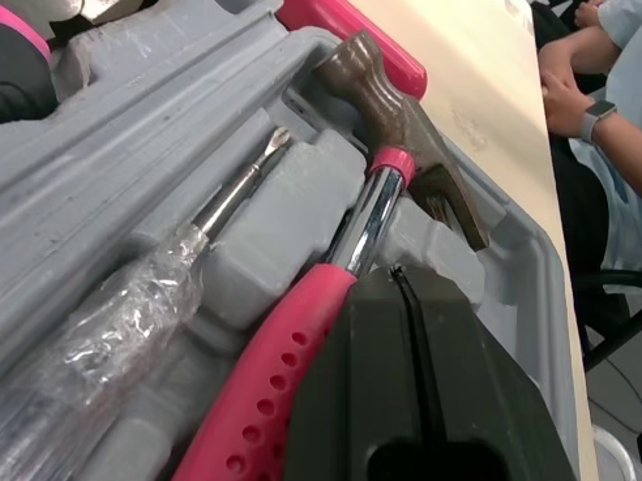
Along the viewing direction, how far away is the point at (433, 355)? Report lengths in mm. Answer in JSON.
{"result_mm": 66}

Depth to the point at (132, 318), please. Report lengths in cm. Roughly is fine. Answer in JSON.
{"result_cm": 8}

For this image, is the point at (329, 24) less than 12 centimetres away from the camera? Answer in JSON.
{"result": false}

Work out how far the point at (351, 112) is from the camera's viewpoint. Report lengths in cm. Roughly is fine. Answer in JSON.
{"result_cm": 16}

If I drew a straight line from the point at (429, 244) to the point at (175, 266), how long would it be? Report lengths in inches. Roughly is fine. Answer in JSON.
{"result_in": 3}

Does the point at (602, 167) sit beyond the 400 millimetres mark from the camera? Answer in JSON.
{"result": true}

